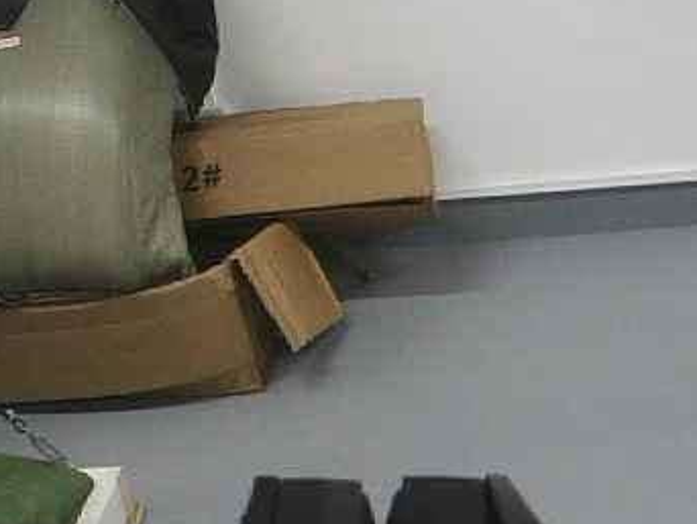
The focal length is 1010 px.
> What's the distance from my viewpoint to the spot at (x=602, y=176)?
214.5 cm
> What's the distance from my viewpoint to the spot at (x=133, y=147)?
169.3 cm
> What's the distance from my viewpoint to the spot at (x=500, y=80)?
206.9 cm
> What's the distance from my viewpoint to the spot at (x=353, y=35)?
205.8 cm
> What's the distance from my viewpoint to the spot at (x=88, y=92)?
167.6 cm
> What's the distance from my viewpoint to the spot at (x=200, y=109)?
214.5 cm
